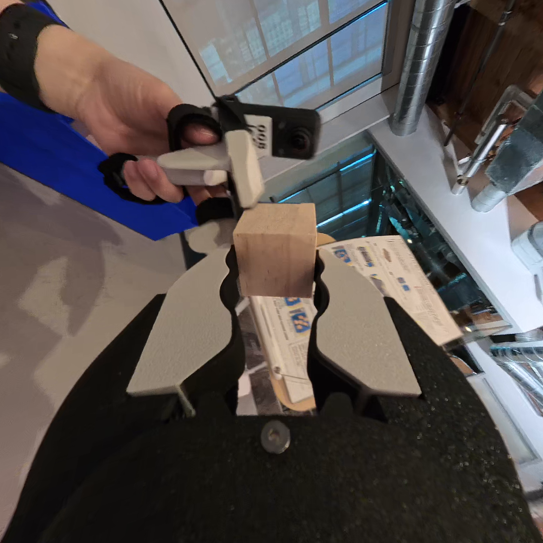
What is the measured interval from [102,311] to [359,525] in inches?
14.66

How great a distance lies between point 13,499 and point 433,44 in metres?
3.397

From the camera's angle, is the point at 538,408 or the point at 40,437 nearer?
the point at 40,437

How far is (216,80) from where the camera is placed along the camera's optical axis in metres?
2.571

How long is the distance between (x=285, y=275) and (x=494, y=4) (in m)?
3.310

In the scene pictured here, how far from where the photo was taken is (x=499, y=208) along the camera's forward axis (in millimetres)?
2467

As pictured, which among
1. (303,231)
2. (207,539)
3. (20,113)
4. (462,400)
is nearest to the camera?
(207,539)

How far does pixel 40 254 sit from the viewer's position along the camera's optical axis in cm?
28.4

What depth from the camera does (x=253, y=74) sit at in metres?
2.627

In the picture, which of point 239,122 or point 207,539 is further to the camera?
point 239,122

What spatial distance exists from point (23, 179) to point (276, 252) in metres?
0.373

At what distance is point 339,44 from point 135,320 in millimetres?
3671

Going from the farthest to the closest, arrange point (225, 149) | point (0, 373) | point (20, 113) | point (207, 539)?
point (20, 113), point (0, 373), point (225, 149), point (207, 539)

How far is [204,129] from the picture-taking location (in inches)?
6.43

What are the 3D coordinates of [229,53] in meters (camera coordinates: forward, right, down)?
(2.401, -0.418, -2.188)

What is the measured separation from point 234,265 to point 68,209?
1.167 ft

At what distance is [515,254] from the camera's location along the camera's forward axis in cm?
230.6

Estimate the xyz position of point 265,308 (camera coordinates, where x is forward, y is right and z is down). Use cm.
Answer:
(49.2, -1.2, 7.4)

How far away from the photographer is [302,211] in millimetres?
126

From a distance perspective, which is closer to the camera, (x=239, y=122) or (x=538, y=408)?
(x=239, y=122)

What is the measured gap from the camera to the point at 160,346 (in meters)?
0.072

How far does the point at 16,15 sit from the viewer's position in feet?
0.569

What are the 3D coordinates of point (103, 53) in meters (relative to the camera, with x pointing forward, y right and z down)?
(0.192, -0.133, -0.173)
